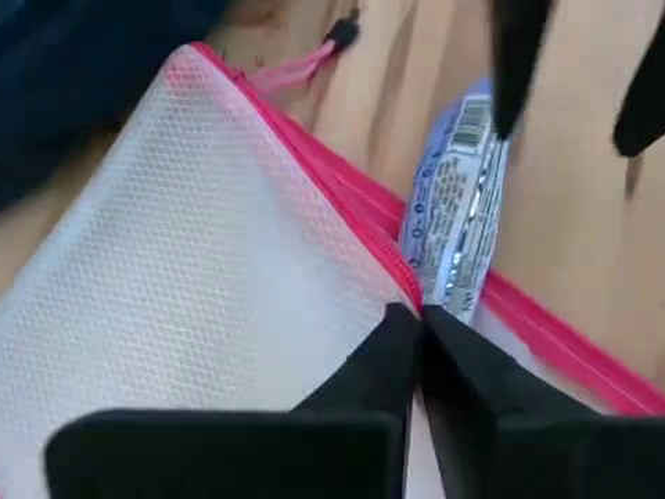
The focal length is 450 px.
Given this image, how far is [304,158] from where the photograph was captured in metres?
0.23

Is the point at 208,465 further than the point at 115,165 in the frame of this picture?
No

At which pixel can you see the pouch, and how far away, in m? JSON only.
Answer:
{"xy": [189, 264], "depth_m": 0.239}

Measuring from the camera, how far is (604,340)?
18.2 cm

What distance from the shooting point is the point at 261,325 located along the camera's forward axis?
220 millimetres

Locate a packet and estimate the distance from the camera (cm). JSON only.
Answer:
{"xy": [452, 208], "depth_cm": 18.5}

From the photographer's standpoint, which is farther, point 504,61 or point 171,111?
point 171,111

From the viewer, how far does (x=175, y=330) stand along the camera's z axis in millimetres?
230

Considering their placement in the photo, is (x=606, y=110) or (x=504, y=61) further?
(x=606, y=110)

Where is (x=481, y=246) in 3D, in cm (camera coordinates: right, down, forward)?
(6.3, -0.1, 18.4)

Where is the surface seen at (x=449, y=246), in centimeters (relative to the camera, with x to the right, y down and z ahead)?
(4.9, -0.1, 18.3)

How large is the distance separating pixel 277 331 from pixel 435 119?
13.1 centimetres

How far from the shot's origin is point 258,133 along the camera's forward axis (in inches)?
9.61

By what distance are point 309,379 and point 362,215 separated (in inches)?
3.22

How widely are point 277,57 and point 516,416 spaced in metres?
0.25

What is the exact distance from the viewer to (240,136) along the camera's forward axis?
246mm

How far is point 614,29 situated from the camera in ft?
0.71

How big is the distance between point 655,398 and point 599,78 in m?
0.15

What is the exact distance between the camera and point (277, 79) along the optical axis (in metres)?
0.26
